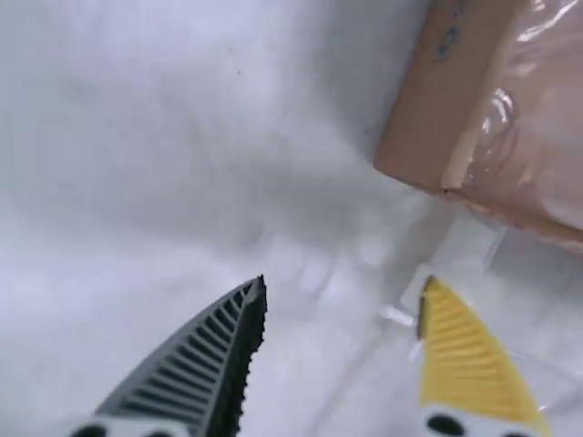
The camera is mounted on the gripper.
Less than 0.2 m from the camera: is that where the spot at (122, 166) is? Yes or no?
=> Yes.
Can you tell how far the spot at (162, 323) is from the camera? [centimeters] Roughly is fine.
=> 15 cm.
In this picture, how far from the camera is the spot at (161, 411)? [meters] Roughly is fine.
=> 0.08 m.
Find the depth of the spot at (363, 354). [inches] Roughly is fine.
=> 6 in.
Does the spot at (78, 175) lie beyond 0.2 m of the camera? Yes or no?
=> No.
